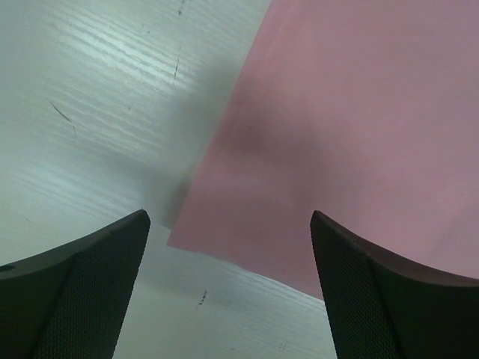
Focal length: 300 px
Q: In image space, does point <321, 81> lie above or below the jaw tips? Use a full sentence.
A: In the picture, point <321, 81> is above the jaw tips.
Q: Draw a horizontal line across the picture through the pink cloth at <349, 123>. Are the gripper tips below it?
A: Yes.
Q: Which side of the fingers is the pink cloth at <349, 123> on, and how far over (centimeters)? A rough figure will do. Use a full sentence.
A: The horizontal offset in the image from the tool tip to the pink cloth at <349, 123> is 7 cm right.
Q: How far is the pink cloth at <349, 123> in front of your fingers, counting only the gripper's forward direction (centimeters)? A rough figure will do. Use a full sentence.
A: In the pointing direction, the distance still to close between the jaws and the pink cloth at <349, 123> is 6 cm.
